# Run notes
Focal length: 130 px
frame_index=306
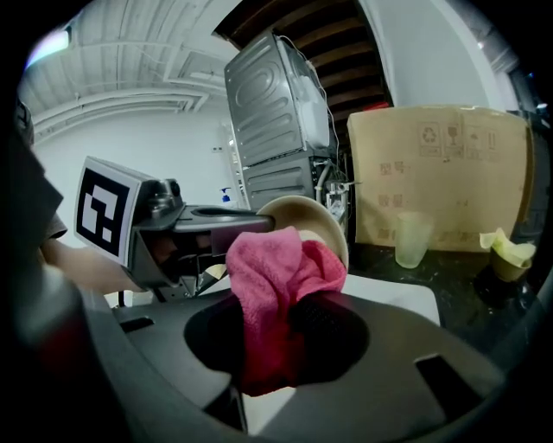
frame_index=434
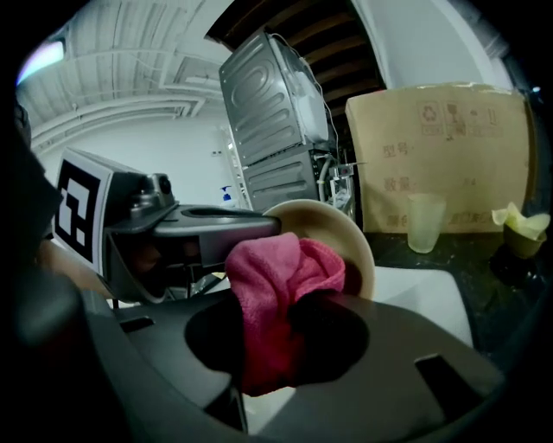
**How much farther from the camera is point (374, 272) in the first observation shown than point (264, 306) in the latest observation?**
147 mm

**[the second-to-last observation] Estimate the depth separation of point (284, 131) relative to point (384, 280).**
374 mm

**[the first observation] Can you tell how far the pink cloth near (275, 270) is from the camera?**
84 mm

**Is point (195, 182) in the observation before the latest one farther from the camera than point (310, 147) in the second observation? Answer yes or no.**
yes

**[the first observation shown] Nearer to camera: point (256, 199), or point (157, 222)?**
point (157, 222)

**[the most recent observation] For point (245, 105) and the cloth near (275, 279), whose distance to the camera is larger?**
point (245, 105)

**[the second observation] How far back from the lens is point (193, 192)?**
1851 mm

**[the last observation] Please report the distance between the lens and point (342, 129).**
1595 mm

